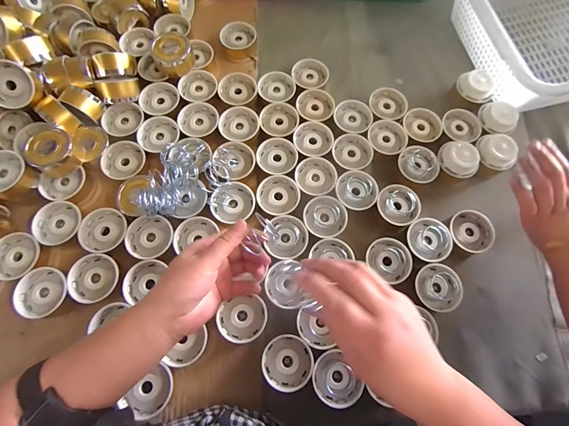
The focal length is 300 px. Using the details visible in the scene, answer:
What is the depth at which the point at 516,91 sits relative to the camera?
1.693 ft

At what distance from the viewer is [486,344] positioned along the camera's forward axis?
440mm

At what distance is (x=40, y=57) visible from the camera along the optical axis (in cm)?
49.7

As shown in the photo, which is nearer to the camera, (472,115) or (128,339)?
(128,339)

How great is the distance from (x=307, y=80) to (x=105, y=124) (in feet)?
1.164

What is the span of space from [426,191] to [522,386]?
0.306 m

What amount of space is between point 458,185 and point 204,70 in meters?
0.486

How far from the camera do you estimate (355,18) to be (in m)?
0.634

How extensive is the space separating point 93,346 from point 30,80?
0.430 m

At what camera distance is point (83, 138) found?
485 millimetres

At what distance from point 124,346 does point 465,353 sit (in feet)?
1.465

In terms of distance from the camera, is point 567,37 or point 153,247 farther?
point 567,37

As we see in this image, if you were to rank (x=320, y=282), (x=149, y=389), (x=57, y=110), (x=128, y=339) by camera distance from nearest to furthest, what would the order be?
(x=320, y=282) < (x=128, y=339) < (x=149, y=389) < (x=57, y=110)

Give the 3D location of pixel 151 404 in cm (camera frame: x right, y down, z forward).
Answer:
(-16.8, 24.2, 38.1)

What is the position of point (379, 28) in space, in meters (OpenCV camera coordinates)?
(0.196, -0.380, 0.623)

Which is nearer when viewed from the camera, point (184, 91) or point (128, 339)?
point (128, 339)

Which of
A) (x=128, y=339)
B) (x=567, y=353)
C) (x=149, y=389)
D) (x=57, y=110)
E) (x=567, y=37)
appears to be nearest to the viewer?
(x=128, y=339)

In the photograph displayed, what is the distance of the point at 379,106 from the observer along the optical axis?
1.750 ft

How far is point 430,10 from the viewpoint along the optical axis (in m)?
0.633

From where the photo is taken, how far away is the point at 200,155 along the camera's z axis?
1.570ft

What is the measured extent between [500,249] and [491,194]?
0.300ft

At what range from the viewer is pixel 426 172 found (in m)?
0.496

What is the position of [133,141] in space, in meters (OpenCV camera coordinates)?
(-0.244, -0.116, 0.489)
